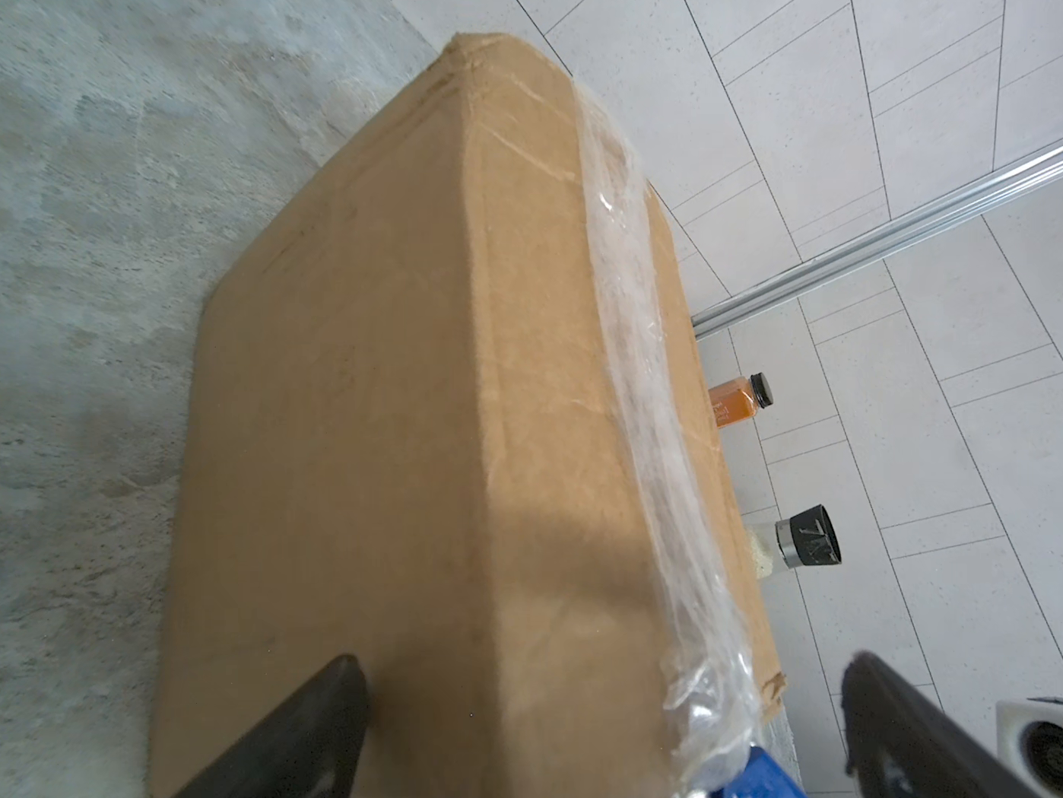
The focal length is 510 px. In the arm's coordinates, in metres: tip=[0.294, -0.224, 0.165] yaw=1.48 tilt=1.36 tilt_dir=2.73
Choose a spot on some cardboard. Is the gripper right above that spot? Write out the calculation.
Cardboard: at (411, 515)
Spot straight below the gripper: (598, 683)
Offset right in the picture ≈ -0.033 m
Offset up in the picture ≈ 0.024 m
Picture right, in the arm's axes = (cos(yaw), sin(yaw)) = (cos(1.48), sin(1.48)) = (0.091, 0.996)
Picture up, in the arm's axes = (-sin(yaw), cos(yaw)) = (-0.996, 0.091)
Move = offset right × picture right + offset up × picture up = -0.033 × (0.091, 0.996) + 0.024 × (-0.996, 0.091) = (-0.027, -0.031) m
Target = tip + move = (0.294, -0.224) + (-0.027, -0.031) = (0.267, -0.255) m
Length of the move = √((-0.027)² + (-0.031)²) = 0.041 m
Lined up (within 0.02 m)? 0.041 ≥ 0.02, so no
